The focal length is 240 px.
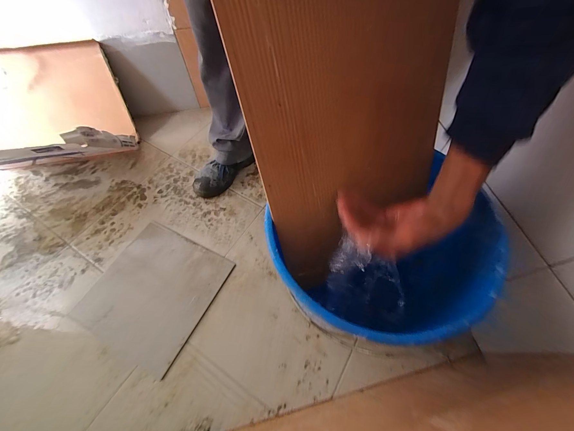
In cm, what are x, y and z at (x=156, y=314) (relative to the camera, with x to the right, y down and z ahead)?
(-32.0, 24.3, 59.9)

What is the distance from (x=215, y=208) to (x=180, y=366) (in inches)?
16.41

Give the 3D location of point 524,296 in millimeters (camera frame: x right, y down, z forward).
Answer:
(421, 143, 435)

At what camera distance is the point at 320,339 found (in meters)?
0.580

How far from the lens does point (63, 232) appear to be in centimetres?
70.8

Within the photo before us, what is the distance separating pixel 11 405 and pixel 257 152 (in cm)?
73.8

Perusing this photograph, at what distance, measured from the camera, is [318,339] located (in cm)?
58.0

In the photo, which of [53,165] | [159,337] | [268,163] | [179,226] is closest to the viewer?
[268,163]

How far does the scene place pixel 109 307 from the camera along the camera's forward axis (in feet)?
1.983

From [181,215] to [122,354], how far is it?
1.219 ft

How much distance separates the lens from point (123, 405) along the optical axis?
513 mm

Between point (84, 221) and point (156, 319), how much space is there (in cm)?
39.5

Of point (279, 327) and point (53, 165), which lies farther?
point (53, 165)

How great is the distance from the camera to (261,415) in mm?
508

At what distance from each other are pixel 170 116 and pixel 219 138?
0.419m

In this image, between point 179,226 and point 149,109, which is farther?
point 149,109

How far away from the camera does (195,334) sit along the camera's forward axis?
0.579 meters

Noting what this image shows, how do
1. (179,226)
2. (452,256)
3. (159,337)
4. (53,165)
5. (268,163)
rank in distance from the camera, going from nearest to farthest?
(268,163) → (452,256) → (159,337) → (179,226) → (53,165)

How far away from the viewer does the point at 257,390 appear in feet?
1.740

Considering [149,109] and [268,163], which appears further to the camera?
[149,109]

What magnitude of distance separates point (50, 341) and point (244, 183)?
61.8cm

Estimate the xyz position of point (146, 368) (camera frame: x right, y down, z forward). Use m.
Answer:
(-0.314, 0.341, 0.545)

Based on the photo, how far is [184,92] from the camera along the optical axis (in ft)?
3.113
